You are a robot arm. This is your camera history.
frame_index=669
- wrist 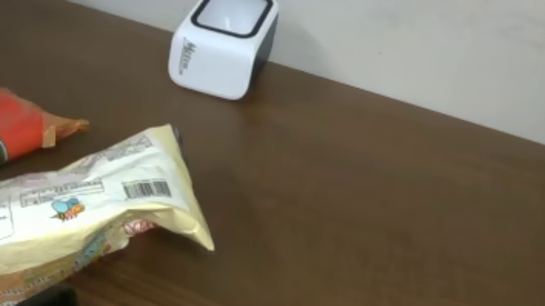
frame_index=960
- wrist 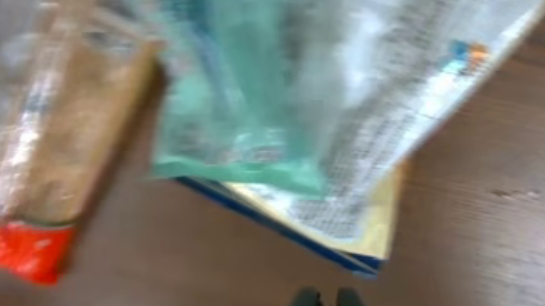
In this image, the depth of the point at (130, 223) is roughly 322mm.
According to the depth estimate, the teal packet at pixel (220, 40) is 201mm from the camera.
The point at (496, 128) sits 239mm from the camera.
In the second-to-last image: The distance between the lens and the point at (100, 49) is 605mm.
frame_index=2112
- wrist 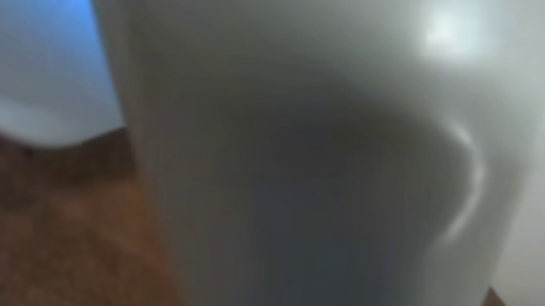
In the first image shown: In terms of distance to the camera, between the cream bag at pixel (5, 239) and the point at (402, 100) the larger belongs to the point at (402, 100).
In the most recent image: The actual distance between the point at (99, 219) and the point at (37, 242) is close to 22mm.
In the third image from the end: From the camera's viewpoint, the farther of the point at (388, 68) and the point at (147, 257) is the point at (388, 68).
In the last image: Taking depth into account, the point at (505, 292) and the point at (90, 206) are 451mm apart.
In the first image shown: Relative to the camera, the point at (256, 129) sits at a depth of 505mm.
